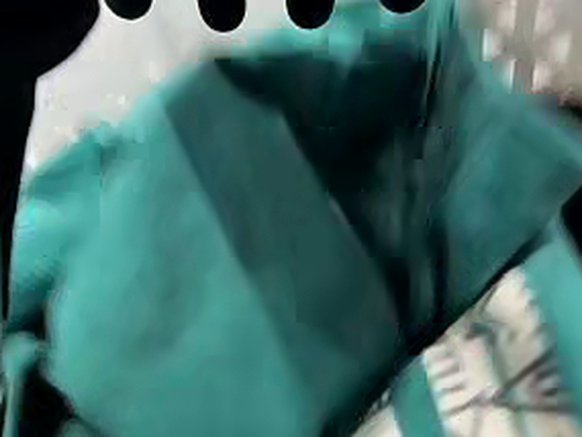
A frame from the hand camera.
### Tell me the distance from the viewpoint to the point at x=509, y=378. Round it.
roughly 12 cm

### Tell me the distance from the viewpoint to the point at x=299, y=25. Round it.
roughly 16 cm

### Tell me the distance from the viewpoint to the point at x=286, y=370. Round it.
roughly 13 cm

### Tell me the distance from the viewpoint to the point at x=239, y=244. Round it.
roughly 14 cm

